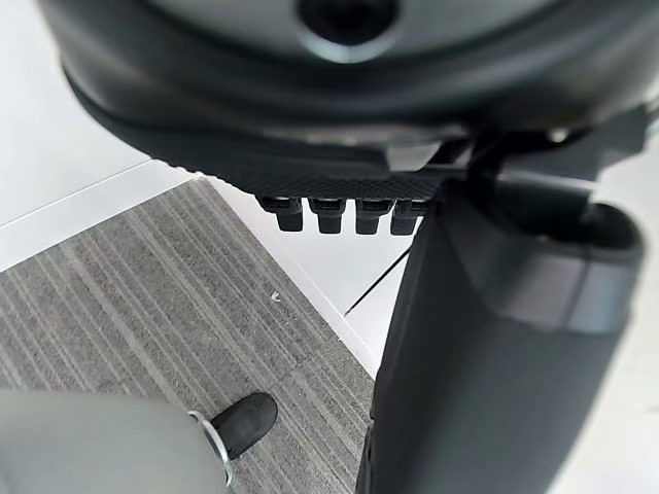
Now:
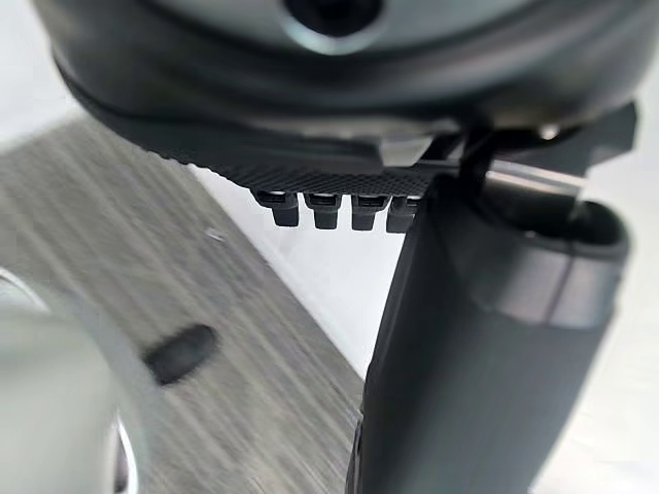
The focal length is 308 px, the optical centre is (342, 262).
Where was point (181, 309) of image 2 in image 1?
[242, 376]
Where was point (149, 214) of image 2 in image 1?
[215, 280]
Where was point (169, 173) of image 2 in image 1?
[236, 242]
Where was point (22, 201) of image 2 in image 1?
[102, 273]
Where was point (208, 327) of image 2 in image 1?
[268, 396]
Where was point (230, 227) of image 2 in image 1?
[288, 290]
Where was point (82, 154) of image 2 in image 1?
[158, 228]
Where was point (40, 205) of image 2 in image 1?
[118, 276]
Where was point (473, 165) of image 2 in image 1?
on the gripper
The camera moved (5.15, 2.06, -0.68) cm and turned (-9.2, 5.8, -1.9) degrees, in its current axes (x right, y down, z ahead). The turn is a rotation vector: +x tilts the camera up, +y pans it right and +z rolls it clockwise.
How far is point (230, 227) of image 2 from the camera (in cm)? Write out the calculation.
Match in image 1: (288, 290)
Lens distortion: small
Without the rotation = (288, 290) rotated by (9.2, -5.8, 1.9) degrees = (255, 238)
Parallax in x = 255 − 230 = 25 px
Pixels from centre = 255 − 342 = -87 px
Depth = (focal length × move right − pixels from centre × move ahead) / parallax = (308 × 5.15 − (-87) × (-0.68)) / 25 = (1586.2 − 59.16) / 25 = 1527.04 / 25 = 61.1 cm
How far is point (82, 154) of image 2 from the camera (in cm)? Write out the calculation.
Match in image 1: (158, 228)
Lens distortion: small
Without the rotation = (158, 228) rotated by (9.2, -5.8, 1.9) degrees = (108, 165)
Parallax in x = 108 − 82 = 26 px
Pixels from centre = 108 − 342 = -234 px
Depth = (focal length × move right − pixels from centre × move ahead) / parallax = (308 × 5.15 − (-234) × (-0.68)) / 26 = (1586.2 − 159.12) / 26 = 1427.08 / 26 = 54.9 cm
